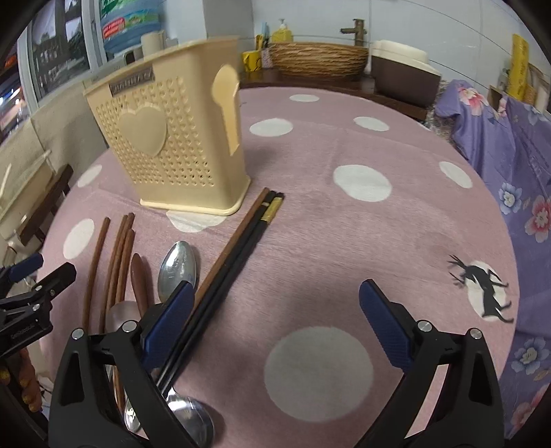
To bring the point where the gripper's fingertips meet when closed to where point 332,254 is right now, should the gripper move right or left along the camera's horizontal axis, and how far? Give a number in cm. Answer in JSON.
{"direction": "right", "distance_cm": 4.6}

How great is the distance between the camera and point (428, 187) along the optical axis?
220 mm

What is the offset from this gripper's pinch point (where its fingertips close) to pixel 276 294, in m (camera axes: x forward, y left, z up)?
(0.021, 0.001, -0.016)

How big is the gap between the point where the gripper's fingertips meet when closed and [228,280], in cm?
4.5

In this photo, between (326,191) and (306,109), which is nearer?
(326,191)

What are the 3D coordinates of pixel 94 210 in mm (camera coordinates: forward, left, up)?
(229, 272, 19)

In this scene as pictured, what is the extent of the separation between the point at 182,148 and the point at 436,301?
0.809ft

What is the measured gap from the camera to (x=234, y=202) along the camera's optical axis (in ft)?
0.669

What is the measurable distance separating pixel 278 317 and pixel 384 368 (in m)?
0.087

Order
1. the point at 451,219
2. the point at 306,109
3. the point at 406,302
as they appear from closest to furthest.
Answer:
the point at 406,302, the point at 451,219, the point at 306,109

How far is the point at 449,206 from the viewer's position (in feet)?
0.650

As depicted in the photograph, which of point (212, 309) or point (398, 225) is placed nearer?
point (212, 309)

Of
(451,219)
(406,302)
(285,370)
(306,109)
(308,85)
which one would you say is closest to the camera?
(285,370)

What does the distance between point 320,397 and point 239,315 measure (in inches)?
3.22

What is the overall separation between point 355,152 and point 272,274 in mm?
212

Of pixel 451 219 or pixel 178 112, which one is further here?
pixel 451 219

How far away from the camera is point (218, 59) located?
11.0 cm

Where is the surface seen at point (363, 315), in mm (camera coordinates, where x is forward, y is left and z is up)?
(133, -63, -67)

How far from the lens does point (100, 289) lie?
149mm

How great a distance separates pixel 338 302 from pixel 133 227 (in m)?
0.222

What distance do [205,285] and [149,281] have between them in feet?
0.195

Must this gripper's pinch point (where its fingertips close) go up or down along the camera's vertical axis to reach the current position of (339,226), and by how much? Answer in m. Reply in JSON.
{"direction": "up", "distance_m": 0.033}

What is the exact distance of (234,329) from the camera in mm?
133

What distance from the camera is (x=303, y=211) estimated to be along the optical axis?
202 mm

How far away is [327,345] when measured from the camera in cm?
12.2

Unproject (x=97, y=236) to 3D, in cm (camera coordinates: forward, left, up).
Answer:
(19.5, 22.4, -1.8)

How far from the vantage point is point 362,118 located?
0.362 m
